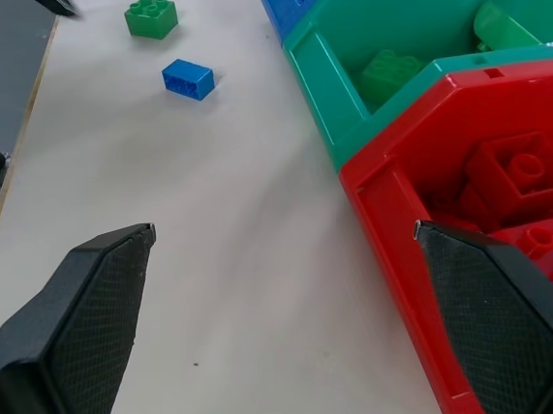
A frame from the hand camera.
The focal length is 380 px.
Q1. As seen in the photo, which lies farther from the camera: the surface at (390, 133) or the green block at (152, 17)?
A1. In this photo, of the surface at (390, 133) and the green block at (152, 17), the more distant one is the green block at (152, 17).

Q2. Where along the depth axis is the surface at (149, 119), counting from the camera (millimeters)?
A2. The surface at (149, 119) sits 257 millimeters from the camera.

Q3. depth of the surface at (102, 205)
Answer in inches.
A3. From the viewpoint of this photo, the surface at (102, 205) is 8.3 inches away.

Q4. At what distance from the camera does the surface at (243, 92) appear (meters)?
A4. From the lens, the surface at (243, 92) is about 0.277 meters away.

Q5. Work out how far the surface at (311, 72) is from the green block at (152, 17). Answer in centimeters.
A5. Measured point to point, the surface at (311, 72) and the green block at (152, 17) are 16.4 centimeters apart.

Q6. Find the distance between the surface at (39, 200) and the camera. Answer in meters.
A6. Measured from the camera, the surface at (39, 200) is 0.212 meters away.

